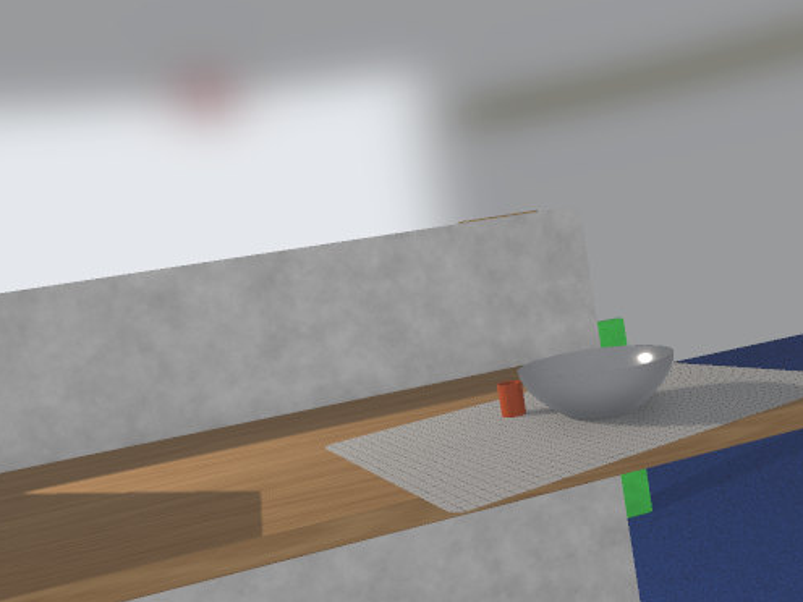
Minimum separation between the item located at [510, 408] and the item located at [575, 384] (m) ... 0.02
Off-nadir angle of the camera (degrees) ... 88
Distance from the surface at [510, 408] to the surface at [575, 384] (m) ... 0.18
